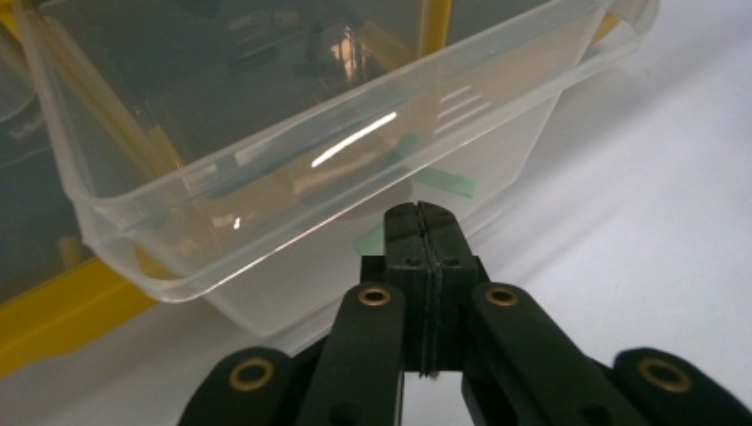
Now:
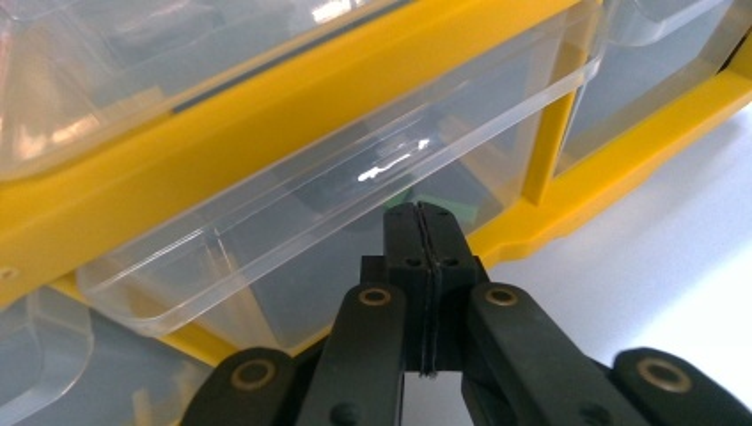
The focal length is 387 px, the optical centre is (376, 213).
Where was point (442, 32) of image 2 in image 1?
out of view
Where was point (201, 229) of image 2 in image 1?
moved
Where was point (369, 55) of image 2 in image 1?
out of view
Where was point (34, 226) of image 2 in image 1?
out of view
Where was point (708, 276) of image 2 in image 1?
[565, 161]
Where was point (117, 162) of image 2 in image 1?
out of view
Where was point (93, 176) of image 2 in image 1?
out of view
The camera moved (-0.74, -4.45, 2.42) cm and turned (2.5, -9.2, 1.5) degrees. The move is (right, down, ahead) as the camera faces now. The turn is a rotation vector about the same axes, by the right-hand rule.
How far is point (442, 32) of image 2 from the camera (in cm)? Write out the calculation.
In image 1: out of view, so can't triangulate
Depth by eye ≈ 6.9 cm
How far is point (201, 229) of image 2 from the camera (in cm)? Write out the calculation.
In image 1: it moved, so can't triangulate
Depth by eye ≈ 7.2 cm
